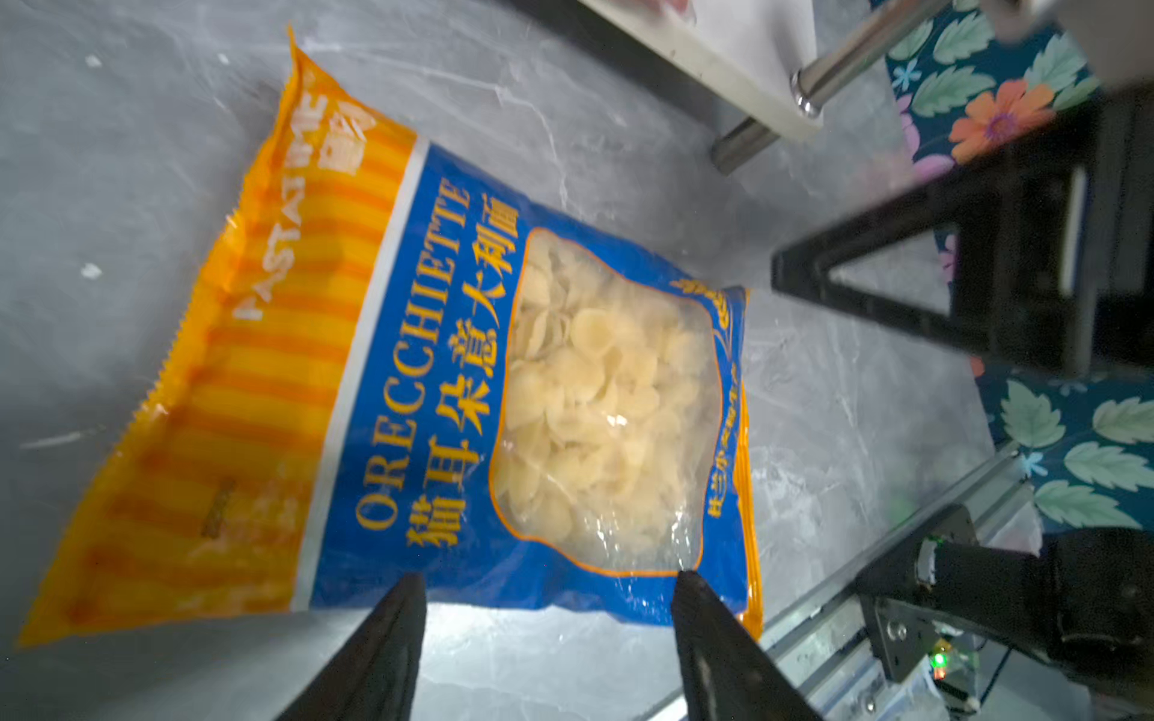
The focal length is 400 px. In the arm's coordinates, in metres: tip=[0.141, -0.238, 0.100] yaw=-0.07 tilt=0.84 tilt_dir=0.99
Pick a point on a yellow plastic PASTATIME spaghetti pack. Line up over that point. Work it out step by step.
Yellow plastic PASTATIME spaghetti pack: at (446, 394)
Spot straight below the gripper: (481, 559)
Error right in the image ≈ -0.018 m
Error up in the image ≈ 0.050 m
Image right, in the arm's axes = (cos(yaw), sin(yaw)) = (cos(-0.07), sin(-0.07)) = (0.998, -0.070)
Image up, in the arm's axes = (-sin(yaw), cos(yaw)) = (0.070, 0.998)
Move = error right * image right + error up * image up = -0.018 * (0.998, -0.070) + 0.050 * (0.070, 0.998) = (-0.014, 0.051) m
New position = tip + move = (0.141, -0.238) + (-0.014, 0.051) = (0.127, -0.187) m
Length of the move = sqrt((-0.014)^2 + 0.051^2) = 0.053 m
Lined up already (within 0.02 m)? 0.053 >= 0.02, so no
